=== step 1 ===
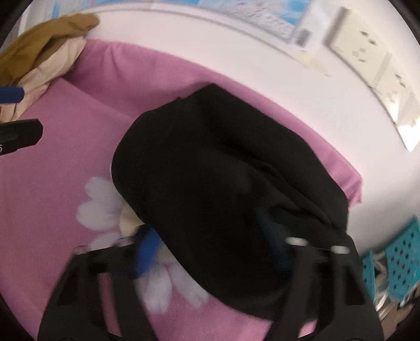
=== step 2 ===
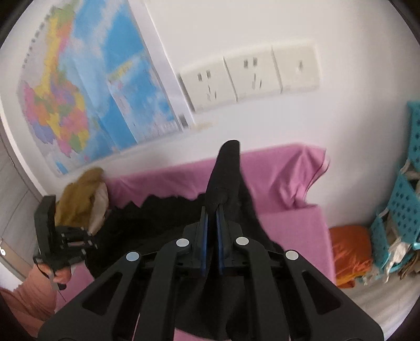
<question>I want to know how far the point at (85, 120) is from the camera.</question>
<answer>Around 33.8 centimetres</answer>
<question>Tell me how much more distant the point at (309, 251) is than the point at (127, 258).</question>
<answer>Around 11.9 centimetres</answer>
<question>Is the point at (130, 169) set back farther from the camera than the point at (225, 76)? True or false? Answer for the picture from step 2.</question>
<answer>True</answer>
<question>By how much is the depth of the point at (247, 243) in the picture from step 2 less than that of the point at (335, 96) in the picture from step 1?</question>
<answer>7.6 centimetres</answer>
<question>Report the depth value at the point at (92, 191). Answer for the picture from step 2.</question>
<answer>Around 38.1 centimetres</answer>
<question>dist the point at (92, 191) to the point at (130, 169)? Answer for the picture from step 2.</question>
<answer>Around 14.3 centimetres</answer>
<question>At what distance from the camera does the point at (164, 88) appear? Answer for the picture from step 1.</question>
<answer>Around 20.8 centimetres</answer>
